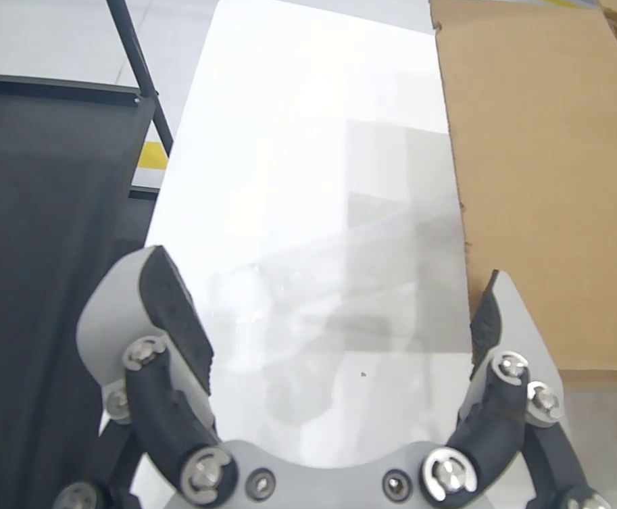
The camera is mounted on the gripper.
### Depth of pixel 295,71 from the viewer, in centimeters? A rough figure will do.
Depth: 35 centimeters.

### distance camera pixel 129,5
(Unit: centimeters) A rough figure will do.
Depth: 127 centimeters.

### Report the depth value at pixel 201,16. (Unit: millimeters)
Approximately 1303 millimeters.

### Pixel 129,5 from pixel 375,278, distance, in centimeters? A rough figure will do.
Close to 162 centimeters.

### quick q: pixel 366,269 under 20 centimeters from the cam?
no

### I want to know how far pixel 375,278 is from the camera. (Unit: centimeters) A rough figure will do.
Roughly 27 centimeters.

